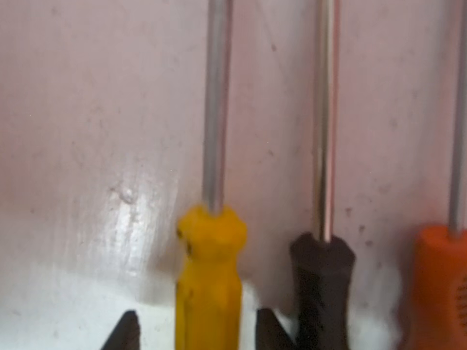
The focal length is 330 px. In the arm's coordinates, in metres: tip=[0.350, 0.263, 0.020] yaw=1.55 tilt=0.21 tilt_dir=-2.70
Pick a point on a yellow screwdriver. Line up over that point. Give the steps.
Yellow screwdriver: pixel (207, 284)
Where the gripper would land: (206, 327)
Gap right in the picture: about 0.001 m
Gap up in the picture: about 0.020 m
Picture right, in the arm's axes = (cos(yaw), sin(yaw)) = (cos(1.55), sin(1.55)) = (0.021, 1.000)
Picture up, in the arm's axes = (-sin(yaw), cos(yaw)) = (-1.000, 0.021)
Move = gap right * picture right + gap up * picture up = 0.001 * (0.021, 1.000) + 0.020 * (-1.000, 0.021) = (-0.020, 0.001) m
Goal = tip + move = (0.350, 0.263) + (-0.020, 0.001) = (0.330, 0.264) m
Distance to move = sqrt((-0.020)^2 + 0.001^2) = 0.02002 m
Already lined up (within 0.02 m)? 0.02002 >= 0.02, so no
